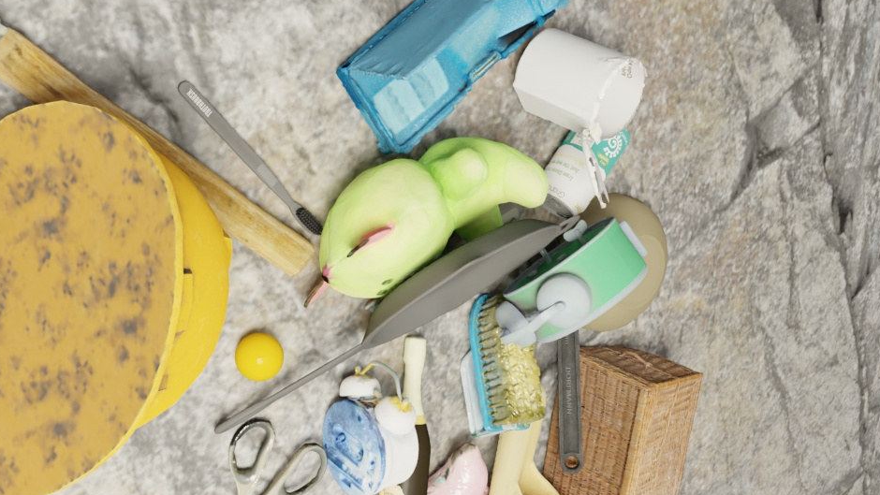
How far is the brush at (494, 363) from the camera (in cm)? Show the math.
Opposite edges: (485, 293), (508, 431)
Actual size parallel to the image plane ~ 13.6 cm
Size in pixels = sqrt((508 - 485)**2 + (431 - 293)**2) = 140 px
Focal length ~ 860 px
Depth = focal length * actual size / size in pixels = 860 * 13.6 / 140 = 83.5 cm
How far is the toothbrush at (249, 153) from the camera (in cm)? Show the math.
Opposite edges: (179, 82), (321, 234)
Actual size parallel to the image plane ~ 16.3 cm
Size in pixels = sqrt((321 - 179)**2 + (234 - 82)**2) = 208 px
Depth = focal length * actual size / size in pixels = 860 * 16.3 / 208 = 67.4 cm
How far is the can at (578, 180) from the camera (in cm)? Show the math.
Opposite edges: (623, 129), (567, 217)
Actual size parallel to the image plane ~ 10.2 cm
Size in pixels = sqrt((623 - 567)**2 + (217 - 129)**2) = 104 px
Depth = focal length * actual size / size in pixels = 860 * 10.2 / 104 = 84.3 cm
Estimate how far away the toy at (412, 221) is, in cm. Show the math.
Opposite edges: (306, 301), (540, 165)
Actual size parallel to the image plane ~ 22.4 cm
Size in pixels = sqrt((540 - 306)**2 + (301 - 165)**2) = 271 px
Depth = focal length * actual size / size in pixels = 860 * 22.4 / 271 = 71.1 cm
